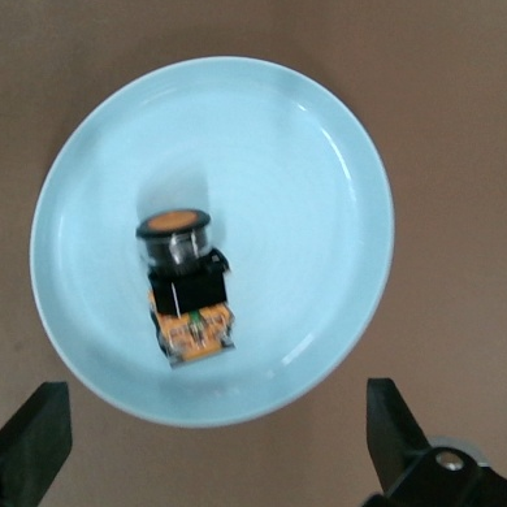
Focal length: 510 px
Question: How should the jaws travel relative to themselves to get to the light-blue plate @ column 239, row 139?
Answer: right by 0.3 cm, then up by 8.5 cm, then forward by 10.0 cm

